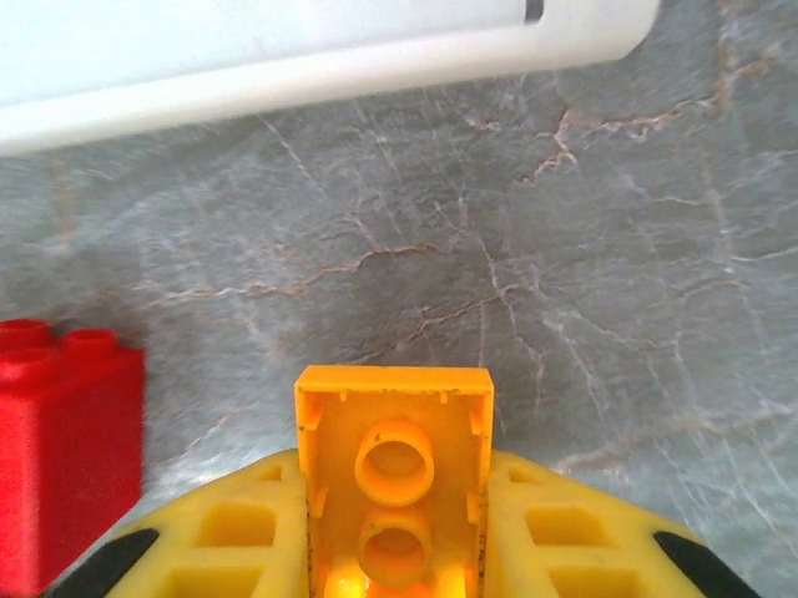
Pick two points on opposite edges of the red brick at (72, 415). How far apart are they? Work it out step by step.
True size ≈ 4.5 cm
Opposite edges: (72, 332), (72, 562)
Size in pixels = 562 - 332 = 230 px
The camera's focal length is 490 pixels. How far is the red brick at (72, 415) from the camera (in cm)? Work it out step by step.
Distance = focal length × true size / size in pixels = 490 × 4.5 / 230 = 9.6 cm
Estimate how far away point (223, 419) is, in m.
0.11
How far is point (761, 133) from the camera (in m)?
0.09
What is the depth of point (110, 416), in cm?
10.2
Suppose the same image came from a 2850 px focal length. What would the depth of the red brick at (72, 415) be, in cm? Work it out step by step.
Distance = focal length × true size / size in pixels = 2850 × 4.5 / 230 = 55.8 cm
